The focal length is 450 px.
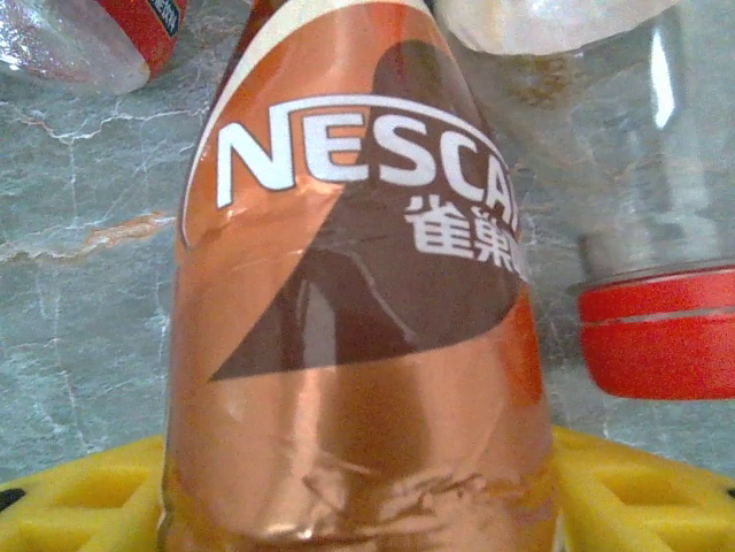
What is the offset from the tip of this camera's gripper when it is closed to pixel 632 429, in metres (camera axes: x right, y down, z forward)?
(0.058, 0.000, 0.006)

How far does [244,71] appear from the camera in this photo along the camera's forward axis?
6.9 cm

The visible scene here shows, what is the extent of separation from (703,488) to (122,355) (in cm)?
11.7

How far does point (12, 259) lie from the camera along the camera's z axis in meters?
0.113

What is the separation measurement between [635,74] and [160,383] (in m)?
0.140

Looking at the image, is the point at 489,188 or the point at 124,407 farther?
the point at 124,407

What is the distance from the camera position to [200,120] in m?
0.116

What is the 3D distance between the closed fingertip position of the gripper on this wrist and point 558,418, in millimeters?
42

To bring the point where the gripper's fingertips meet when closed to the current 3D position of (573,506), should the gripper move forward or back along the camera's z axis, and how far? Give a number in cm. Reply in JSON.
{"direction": "back", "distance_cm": 2.7}

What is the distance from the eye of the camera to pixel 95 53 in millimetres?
96

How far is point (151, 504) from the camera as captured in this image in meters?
0.061

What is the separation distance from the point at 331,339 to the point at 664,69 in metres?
0.114

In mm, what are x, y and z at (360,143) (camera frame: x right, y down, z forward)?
(-2, -17, 61)

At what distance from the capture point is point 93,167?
0.116 metres

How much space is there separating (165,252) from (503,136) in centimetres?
8.9

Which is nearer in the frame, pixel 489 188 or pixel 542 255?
pixel 489 188

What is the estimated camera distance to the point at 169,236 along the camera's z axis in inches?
4.42

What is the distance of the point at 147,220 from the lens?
0.113 meters

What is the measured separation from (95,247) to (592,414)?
0.413ft

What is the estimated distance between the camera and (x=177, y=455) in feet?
0.197

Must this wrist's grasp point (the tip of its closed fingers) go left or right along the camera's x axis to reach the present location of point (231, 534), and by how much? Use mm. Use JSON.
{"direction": "left", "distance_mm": 16}

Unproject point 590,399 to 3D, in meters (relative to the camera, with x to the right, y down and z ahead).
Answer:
(0.049, 0.029, 0.101)

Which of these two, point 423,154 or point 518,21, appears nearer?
point 423,154

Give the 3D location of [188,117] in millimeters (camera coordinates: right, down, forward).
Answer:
(-48, -40, 117)

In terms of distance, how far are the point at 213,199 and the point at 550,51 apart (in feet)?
0.320
